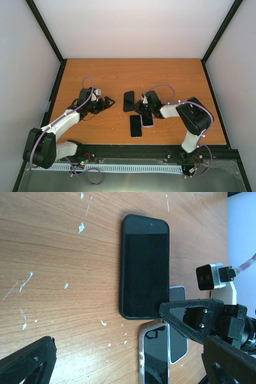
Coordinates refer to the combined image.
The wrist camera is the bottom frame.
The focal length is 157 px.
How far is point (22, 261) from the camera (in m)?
0.141
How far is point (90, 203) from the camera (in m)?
0.191
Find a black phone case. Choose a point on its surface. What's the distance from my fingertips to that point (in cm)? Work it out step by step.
Where the fingertips would meet: pixel (128, 345), depth ≈ 9.5 cm
Black phone case: pixel (144, 265), depth ≈ 23.5 cm
Forward = object depth − fingertip depth = 23.5 − 9.5 = 14.0 cm
Right of the fingertips ≈ 2.6 cm
Down from the fingertips ≈ -6.9 cm
Straight-line distance = √(forward² + right² + down²) = √(14.0² + 2.6² + (-6.9)²) = 15.8 cm
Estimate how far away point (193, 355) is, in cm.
40.1
